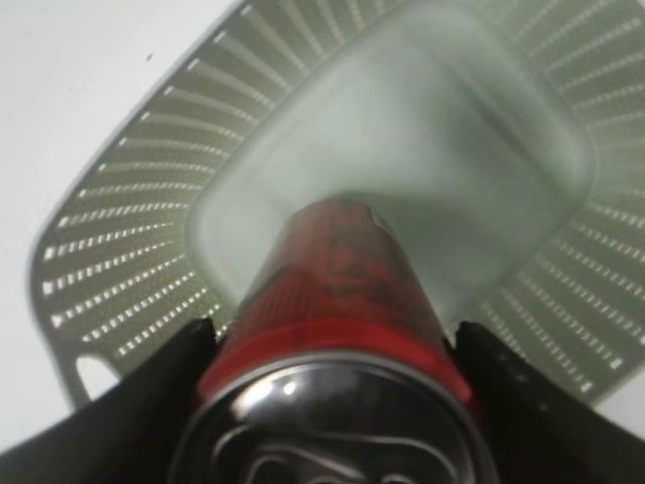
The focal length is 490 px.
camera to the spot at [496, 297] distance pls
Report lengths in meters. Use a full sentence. The spot at [496, 297] sits 0.225 m from the camera.
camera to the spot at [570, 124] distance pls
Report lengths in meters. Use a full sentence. The spot at [570, 124] sits 0.212 m from the camera.
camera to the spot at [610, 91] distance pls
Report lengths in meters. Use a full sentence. The spot at [610, 91] sits 0.184 m from the camera.
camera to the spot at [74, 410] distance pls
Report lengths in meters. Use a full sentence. The spot at [74, 410] sits 0.158 m from the camera.
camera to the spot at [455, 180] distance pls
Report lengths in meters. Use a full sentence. The spot at [455, 180] sits 0.225 m from the camera.
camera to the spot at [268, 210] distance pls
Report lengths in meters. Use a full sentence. The spot at [268, 210] sits 0.236 m from the camera.
